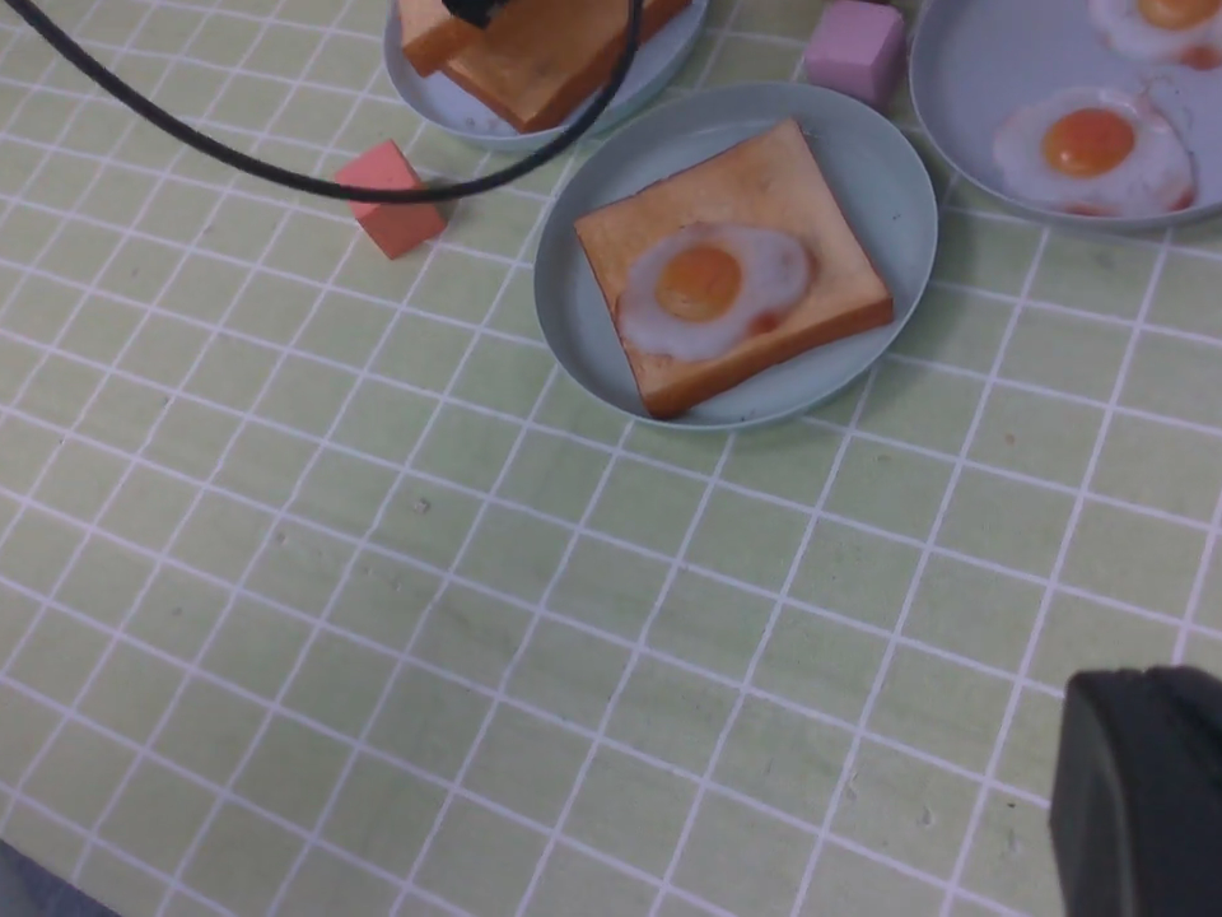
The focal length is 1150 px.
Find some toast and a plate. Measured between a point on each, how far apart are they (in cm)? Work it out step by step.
Toast: at (754, 186), depth ≈ 53.3 cm
Plate: at (698, 125), depth ≈ 57.0 cm
Offset across the image ≈ 4.7 cm
Depth offset = 57.0 - 53.3 = 3.7 cm
Total distance = sqrt(offset across the image^2 + depth offset^2) = sqrt(4.7^2 + 3.7^2) = 6.0 cm
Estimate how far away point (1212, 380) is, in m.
0.458
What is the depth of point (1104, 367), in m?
0.472
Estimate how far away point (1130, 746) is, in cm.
9.5
